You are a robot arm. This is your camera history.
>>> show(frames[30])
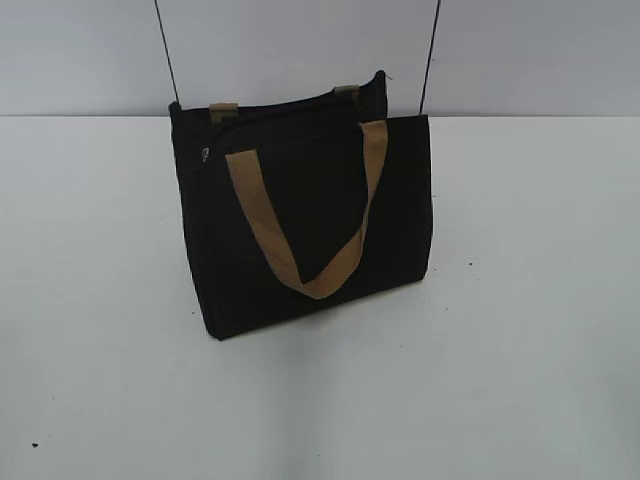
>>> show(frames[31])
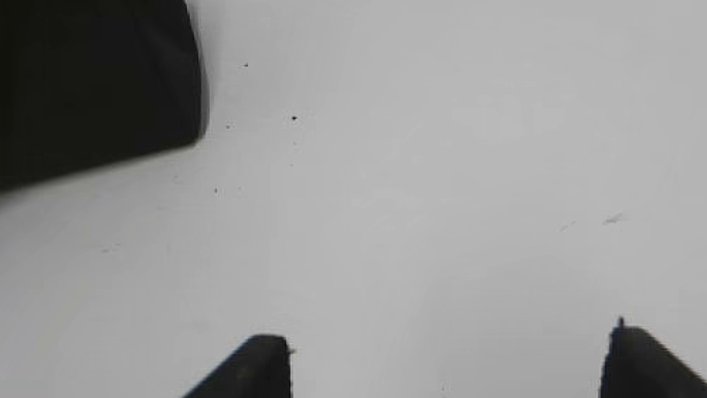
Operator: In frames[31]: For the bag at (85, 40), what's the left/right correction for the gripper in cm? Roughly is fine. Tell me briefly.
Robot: 19 centimetres left to line up with the bag at (85, 40).
